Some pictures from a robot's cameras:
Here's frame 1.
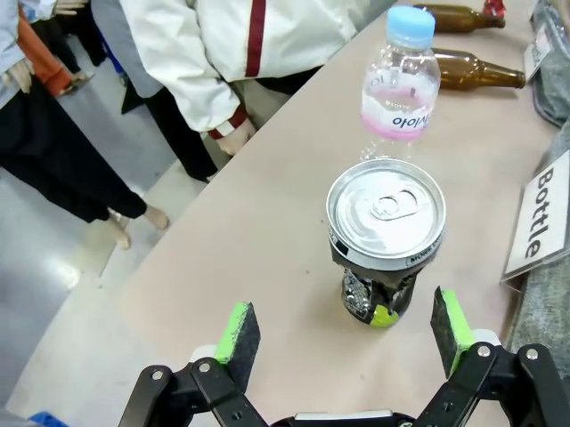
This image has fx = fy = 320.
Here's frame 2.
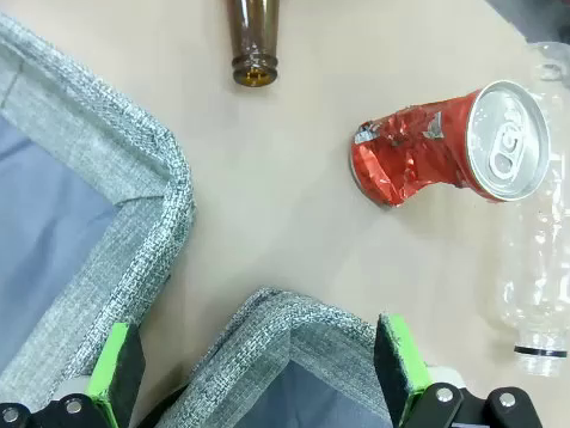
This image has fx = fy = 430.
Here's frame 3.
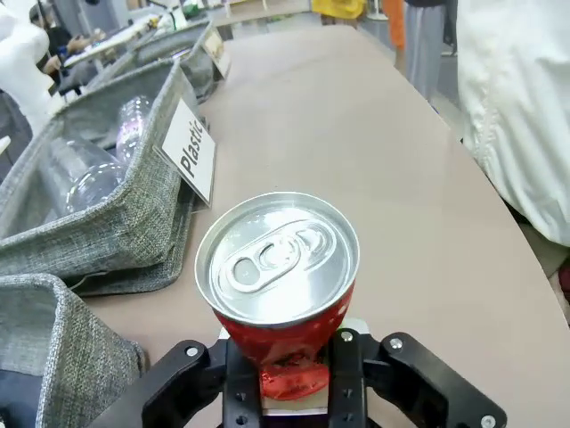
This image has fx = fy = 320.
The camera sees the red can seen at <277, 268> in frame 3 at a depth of 4.3 in.
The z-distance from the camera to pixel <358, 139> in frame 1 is 13.3 in.
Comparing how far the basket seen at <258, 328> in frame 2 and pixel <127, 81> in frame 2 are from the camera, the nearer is the basket seen at <258, 328> in frame 2.
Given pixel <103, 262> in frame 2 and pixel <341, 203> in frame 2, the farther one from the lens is pixel <341, 203> in frame 2.
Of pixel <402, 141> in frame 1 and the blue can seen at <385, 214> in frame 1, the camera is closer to the blue can seen at <385, 214> in frame 1.
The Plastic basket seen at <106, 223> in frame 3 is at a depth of 7.8 in.
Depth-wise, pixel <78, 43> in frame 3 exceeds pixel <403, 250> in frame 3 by 60.7 in.
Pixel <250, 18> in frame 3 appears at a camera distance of 68.2 in.
